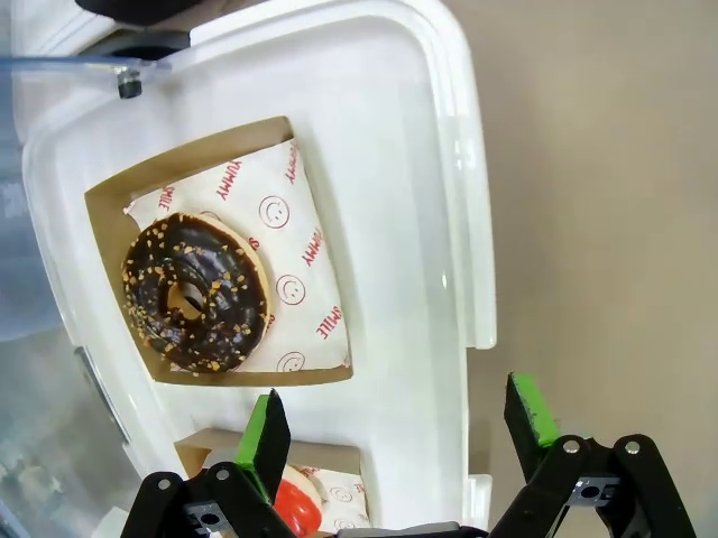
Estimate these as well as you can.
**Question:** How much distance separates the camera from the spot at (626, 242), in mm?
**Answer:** 184

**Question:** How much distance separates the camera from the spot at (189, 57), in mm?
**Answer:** 172

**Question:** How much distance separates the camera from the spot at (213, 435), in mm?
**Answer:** 273

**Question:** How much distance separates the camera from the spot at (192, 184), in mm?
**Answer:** 213

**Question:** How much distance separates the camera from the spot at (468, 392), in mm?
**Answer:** 232

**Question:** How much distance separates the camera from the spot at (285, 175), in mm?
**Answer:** 201

